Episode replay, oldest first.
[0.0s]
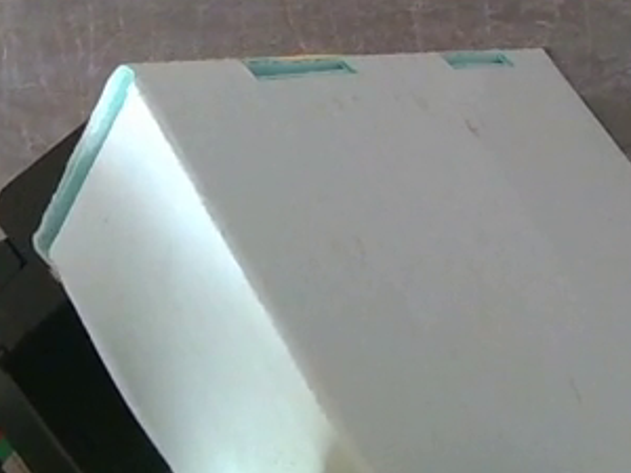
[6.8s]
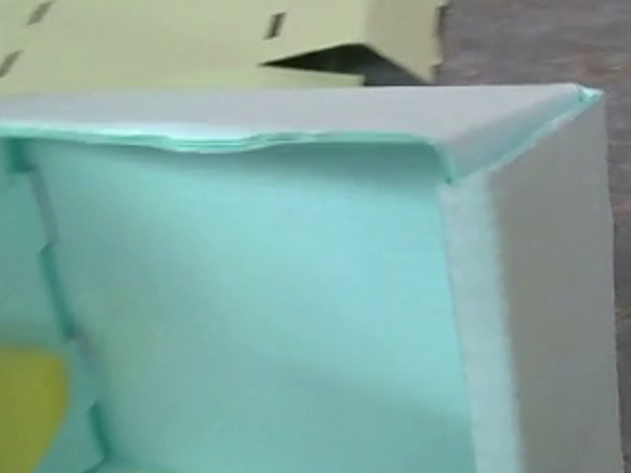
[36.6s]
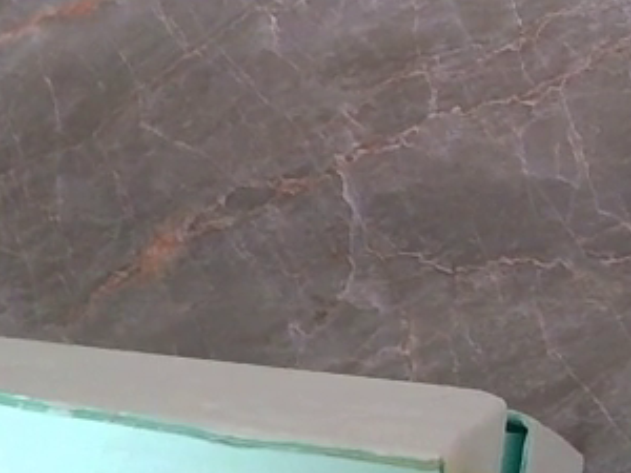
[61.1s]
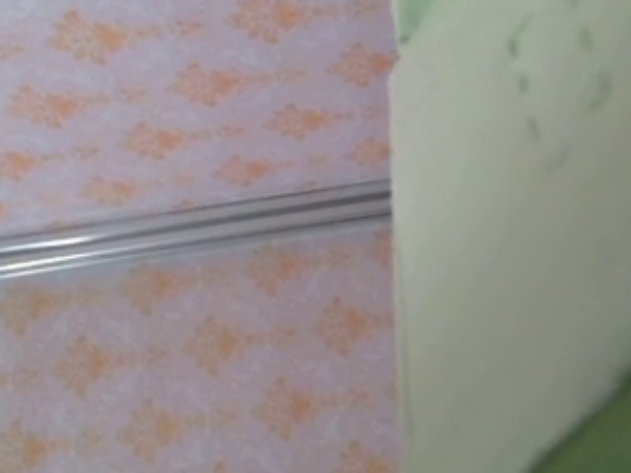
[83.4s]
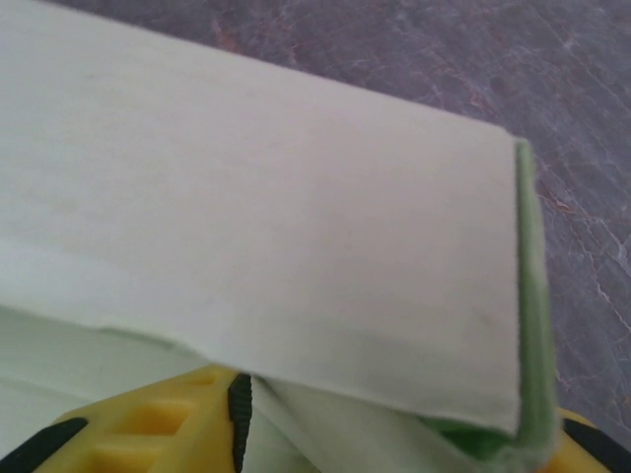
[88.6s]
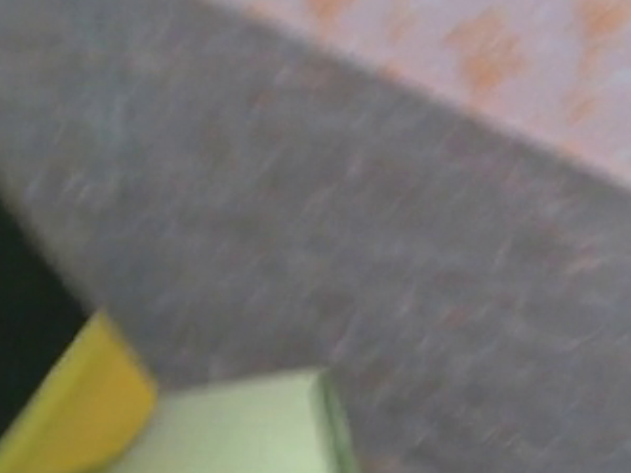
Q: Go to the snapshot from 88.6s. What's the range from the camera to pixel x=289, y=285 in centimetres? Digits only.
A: 37.9
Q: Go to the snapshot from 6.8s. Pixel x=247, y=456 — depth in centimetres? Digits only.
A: 20.2
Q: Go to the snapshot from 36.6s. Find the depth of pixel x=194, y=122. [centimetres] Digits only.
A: 27.6
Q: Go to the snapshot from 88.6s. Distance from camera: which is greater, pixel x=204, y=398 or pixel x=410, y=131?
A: pixel x=410, y=131
